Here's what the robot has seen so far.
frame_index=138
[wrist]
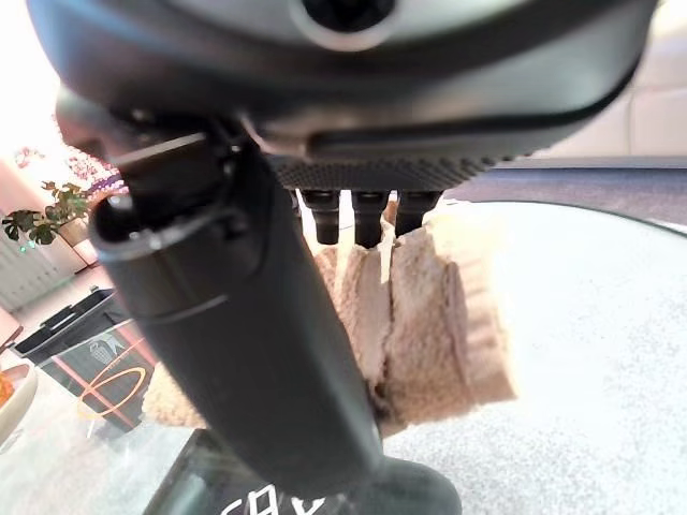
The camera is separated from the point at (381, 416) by 9.5 cm.
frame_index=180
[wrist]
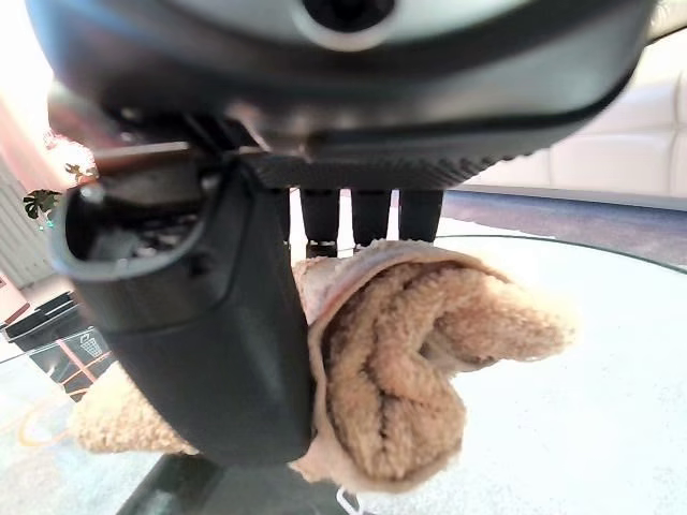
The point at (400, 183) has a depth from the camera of 8.2 cm.
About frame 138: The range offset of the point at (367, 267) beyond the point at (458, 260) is 2.6 cm.
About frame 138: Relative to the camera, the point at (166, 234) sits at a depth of 5.1 cm.
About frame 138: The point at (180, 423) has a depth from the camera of 10.9 cm.
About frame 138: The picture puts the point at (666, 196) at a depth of 65.9 cm.
